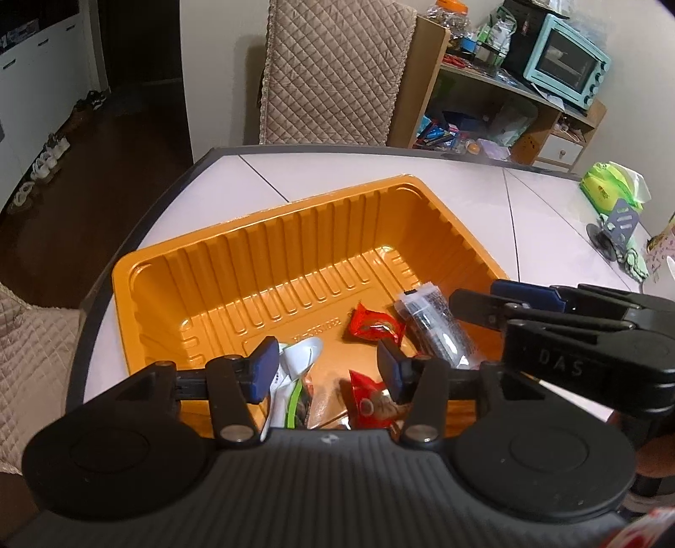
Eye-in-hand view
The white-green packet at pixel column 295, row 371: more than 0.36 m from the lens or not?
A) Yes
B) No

B

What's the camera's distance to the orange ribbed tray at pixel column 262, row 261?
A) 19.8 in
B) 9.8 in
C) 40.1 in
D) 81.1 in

B

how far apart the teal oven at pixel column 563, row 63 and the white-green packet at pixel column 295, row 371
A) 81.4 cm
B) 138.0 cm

B

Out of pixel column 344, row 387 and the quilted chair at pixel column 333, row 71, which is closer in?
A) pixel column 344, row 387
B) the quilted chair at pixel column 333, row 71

A

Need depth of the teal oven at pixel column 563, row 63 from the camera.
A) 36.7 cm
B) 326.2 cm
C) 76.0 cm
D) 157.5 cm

C

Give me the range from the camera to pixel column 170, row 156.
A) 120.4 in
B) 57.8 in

B

